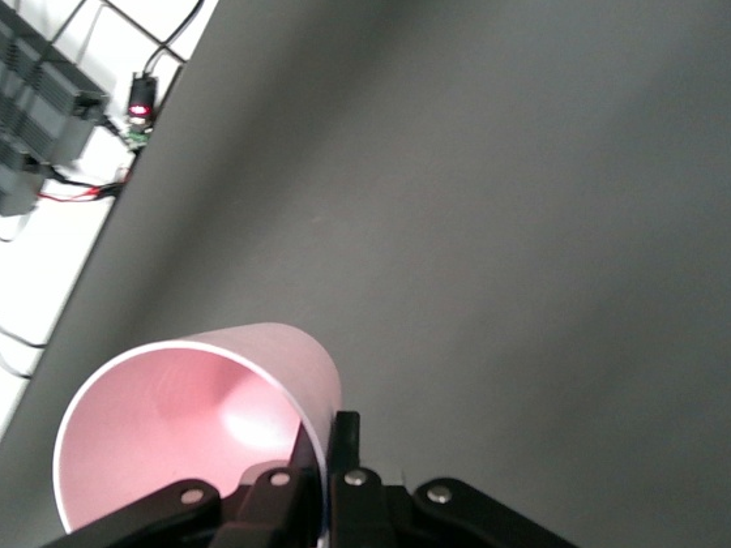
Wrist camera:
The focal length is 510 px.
Along the camera's viewing axis, the spot at <418, 308> is 61.3 cm out.
The depth of the spot at <225, 118> is 61.1 cm.
From where the picture was taken, the spot at <477, 459> is about 64.6 cm away.
The spot at <640, 495> is at a depth of 60.3 cm.
The estimated depth of the spot at <238, 64> from the camera is 59.1 cm.
In this photo, of the spot at <495, 476> and the spot at <500, 24>, the more distant one is the spot at <495, 476>.
